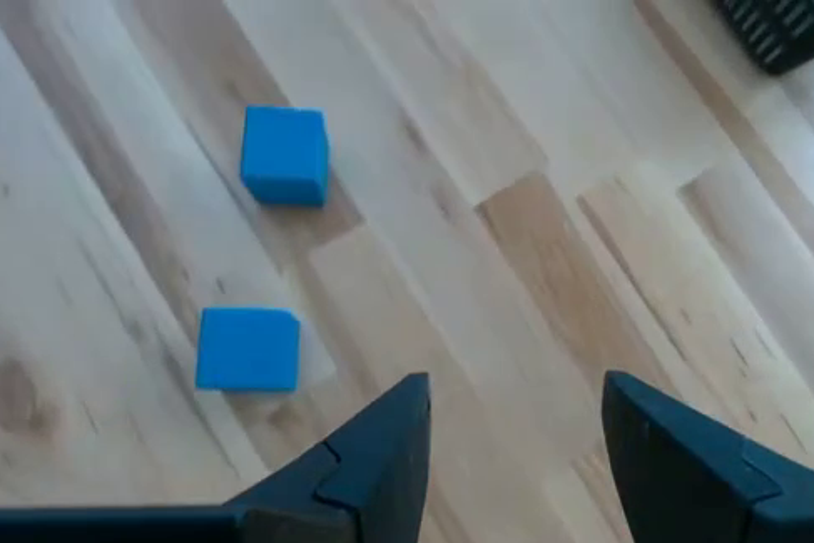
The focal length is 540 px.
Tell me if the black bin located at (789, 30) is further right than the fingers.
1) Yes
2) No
1) Yes

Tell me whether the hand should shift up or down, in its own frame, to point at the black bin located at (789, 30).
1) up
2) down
1) up

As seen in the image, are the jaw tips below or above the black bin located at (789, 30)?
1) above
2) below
2) below

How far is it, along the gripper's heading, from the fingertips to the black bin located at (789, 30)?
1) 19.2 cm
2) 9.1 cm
1) 19.2 cm

